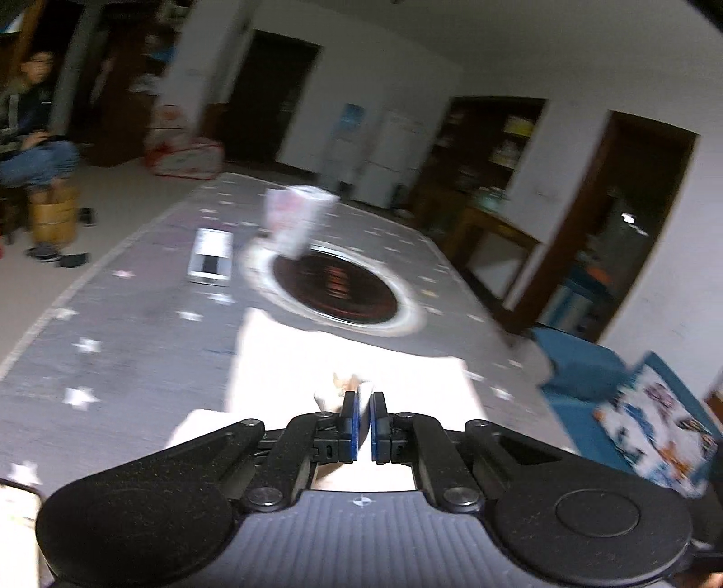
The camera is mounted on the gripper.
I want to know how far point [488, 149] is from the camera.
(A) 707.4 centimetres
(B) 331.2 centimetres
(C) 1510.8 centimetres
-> (B) 331.2 centimetres
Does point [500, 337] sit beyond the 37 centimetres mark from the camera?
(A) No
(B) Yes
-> (B) Yes
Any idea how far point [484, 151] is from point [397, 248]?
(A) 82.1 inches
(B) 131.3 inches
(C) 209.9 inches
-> (B) 131.3 inches
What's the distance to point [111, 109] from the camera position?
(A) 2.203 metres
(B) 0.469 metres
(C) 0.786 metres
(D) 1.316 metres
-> (A) 2.203 metres
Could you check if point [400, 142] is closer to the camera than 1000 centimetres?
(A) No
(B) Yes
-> (B) Yes
